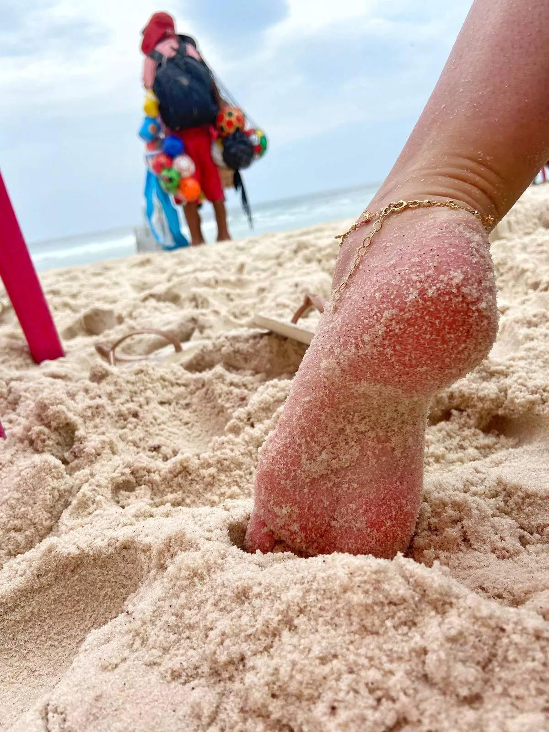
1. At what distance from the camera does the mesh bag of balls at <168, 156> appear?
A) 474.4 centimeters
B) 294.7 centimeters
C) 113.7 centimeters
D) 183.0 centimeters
A
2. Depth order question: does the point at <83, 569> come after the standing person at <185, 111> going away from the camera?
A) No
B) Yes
A
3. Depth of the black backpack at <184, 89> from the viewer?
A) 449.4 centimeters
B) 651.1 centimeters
A
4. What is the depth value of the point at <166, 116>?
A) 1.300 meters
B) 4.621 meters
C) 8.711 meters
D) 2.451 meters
B
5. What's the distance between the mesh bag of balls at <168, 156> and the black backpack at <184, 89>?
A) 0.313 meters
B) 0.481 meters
B
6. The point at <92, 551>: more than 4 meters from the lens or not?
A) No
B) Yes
A
